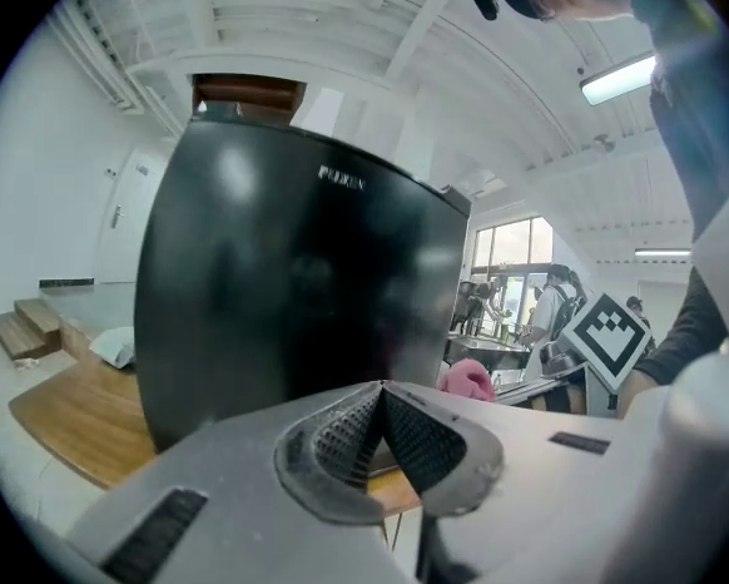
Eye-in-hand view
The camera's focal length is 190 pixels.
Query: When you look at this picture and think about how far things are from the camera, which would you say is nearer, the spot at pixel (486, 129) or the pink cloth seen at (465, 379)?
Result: The pink cloth seen at (465, 379).
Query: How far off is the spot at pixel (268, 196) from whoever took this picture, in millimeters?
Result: 172 mm.
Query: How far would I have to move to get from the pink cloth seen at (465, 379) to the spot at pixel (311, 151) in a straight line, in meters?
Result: 0.296 m.
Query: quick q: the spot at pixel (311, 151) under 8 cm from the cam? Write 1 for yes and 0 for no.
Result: 0
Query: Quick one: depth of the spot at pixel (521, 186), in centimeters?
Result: 165.6 cm.
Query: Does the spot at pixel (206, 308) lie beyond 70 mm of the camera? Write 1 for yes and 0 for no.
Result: 1
